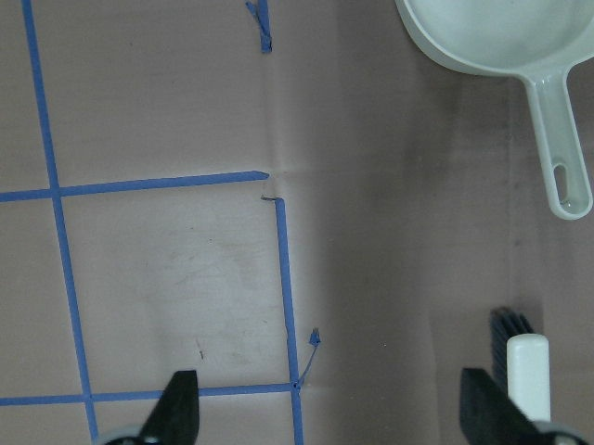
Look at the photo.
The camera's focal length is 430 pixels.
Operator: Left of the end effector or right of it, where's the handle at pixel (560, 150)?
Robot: right
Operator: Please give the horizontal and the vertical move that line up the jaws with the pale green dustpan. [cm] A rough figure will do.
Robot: right by 21 centimeters, up by 21 centimeters
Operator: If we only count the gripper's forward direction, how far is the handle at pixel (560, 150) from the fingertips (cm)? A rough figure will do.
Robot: 22 centimeters
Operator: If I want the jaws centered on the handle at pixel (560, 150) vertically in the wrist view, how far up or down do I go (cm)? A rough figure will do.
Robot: up by 10 centimeters
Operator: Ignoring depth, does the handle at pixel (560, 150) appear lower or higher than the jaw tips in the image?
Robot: higher
